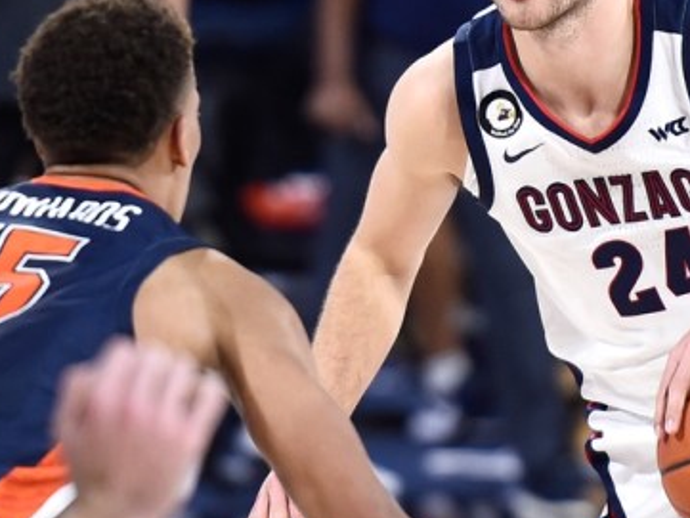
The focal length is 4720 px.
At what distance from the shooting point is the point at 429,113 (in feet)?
26.4

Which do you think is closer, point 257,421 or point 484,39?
point 257,421

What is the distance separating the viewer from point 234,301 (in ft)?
20.4

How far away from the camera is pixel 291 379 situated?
6153 millimetres

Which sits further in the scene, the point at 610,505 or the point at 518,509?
the point at 518,509

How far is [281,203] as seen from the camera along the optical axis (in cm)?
1935

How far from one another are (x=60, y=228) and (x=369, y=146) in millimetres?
8142

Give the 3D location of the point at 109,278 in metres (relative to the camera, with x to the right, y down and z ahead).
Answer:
(-0.31, 0.03, 6.25)

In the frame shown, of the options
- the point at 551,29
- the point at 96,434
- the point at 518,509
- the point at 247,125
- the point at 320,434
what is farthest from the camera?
the point at 247,125

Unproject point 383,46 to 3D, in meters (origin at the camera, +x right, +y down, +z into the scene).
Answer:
(0.12, -0.65, 14.56)

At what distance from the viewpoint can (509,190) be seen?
316 inches

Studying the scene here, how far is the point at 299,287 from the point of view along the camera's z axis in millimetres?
17742

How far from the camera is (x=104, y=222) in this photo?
21.0ft

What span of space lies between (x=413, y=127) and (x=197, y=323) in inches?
73.7

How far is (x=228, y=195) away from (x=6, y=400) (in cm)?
1286

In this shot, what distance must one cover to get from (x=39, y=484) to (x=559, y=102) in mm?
2089

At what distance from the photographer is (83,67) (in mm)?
6727

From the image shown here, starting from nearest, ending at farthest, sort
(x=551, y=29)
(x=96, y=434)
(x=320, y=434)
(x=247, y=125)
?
(x=96, y=434), (x=320, y=434), (x=551, y=29), (x=247, y=125)

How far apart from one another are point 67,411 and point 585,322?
3.81 meters

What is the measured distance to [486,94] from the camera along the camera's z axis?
8.02 meters

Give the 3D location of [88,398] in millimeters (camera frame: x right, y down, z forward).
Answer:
(-247, 135, 4557)

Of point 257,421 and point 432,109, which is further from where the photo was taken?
point 432,109

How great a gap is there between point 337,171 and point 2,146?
2050mm
